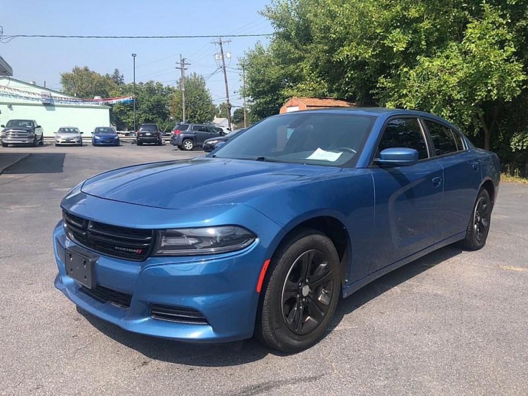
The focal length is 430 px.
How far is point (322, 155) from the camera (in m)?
3.480
